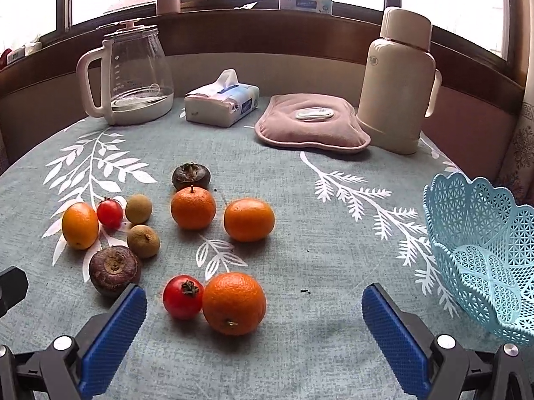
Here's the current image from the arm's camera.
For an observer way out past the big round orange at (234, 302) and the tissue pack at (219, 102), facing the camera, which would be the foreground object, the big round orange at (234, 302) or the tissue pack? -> the tissue pack
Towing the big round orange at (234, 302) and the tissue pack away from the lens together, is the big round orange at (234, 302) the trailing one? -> yes
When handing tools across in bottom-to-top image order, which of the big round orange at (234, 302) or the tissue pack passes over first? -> the big round orange
